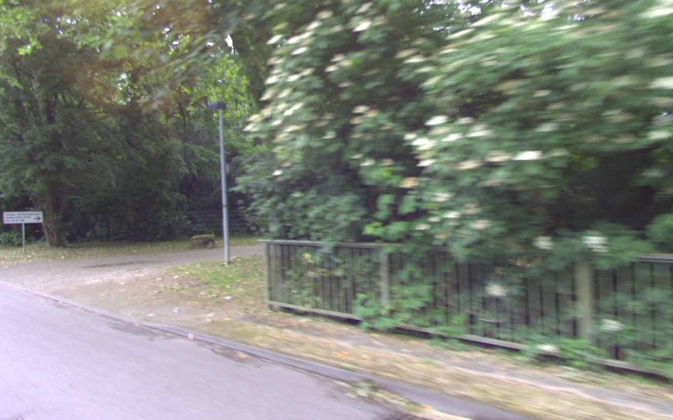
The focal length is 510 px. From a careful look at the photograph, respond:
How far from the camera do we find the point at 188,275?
10970mm

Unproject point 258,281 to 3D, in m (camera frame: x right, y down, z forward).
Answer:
(-1.48, 1.31, 9.49)

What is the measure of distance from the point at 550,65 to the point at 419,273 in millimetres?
2329

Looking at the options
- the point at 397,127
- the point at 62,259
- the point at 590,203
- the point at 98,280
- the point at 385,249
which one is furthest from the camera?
the point at 62,259

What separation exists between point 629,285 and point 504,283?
4.27 feet

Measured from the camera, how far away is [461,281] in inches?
217

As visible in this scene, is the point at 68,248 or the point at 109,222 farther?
the point at 109,222

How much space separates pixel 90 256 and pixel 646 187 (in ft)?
54.8

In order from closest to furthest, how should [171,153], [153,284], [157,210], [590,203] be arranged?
[590,203], [153,284], [171,153], [157,210]

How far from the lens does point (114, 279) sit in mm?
10975

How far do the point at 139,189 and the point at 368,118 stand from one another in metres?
18.6

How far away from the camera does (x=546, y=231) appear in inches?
170

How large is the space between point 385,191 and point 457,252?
1135mm

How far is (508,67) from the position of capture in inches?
154

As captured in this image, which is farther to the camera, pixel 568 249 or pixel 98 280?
pixel 98 280

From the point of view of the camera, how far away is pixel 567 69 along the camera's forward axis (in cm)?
425

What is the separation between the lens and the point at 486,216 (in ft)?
14.4

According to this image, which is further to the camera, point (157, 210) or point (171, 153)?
point (157, 210)

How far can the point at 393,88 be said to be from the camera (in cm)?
524

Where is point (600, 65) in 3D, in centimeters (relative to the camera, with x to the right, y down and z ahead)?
(199, -106, 386)

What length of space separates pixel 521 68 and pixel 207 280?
764 cm

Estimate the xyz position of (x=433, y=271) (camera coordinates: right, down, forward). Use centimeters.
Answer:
(99, 61, 516)

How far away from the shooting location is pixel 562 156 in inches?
157
